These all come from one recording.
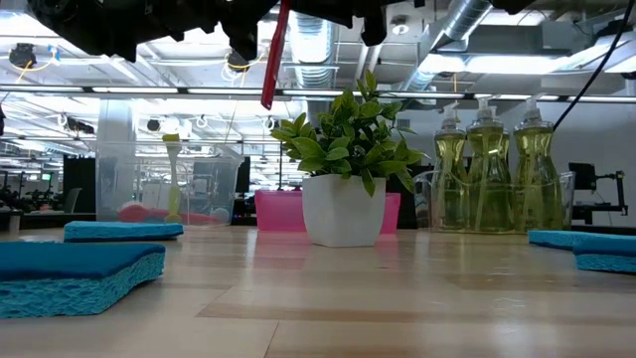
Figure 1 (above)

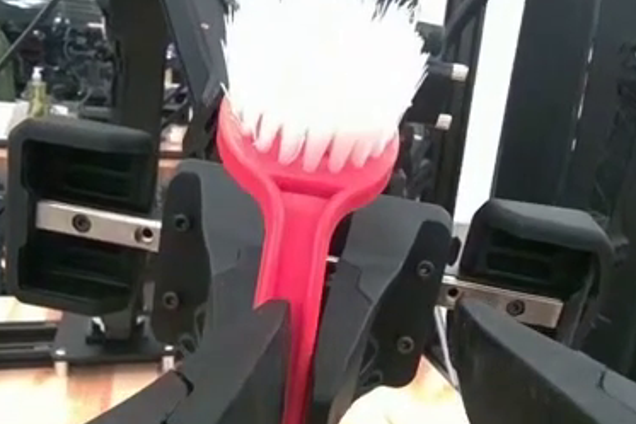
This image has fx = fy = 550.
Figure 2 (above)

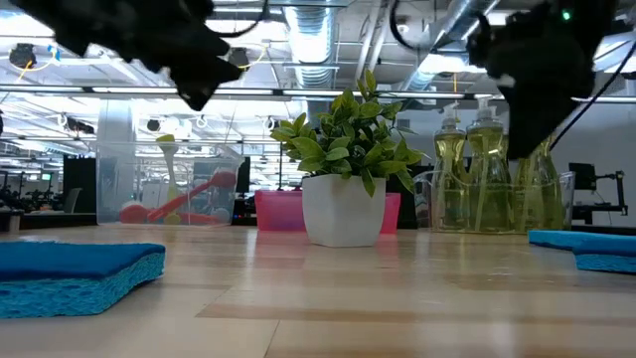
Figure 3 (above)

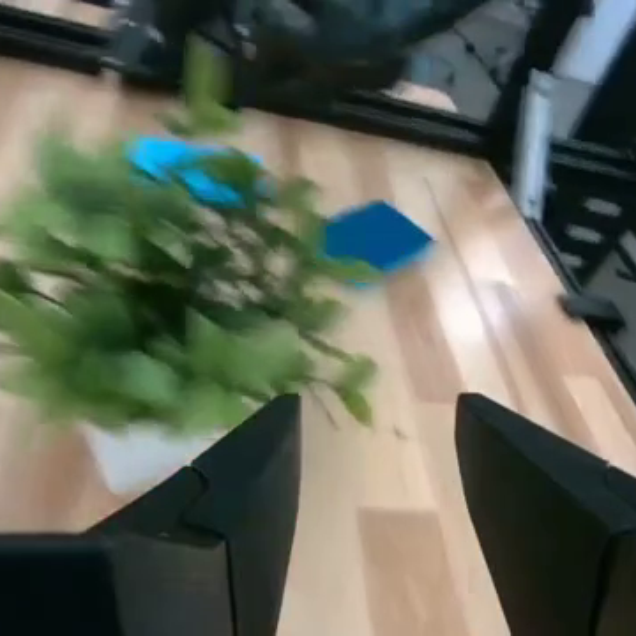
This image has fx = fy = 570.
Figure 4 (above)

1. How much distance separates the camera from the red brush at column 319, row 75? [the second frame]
11.5 cm
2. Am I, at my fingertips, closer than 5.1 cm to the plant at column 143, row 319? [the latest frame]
no
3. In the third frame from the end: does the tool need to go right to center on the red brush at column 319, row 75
no
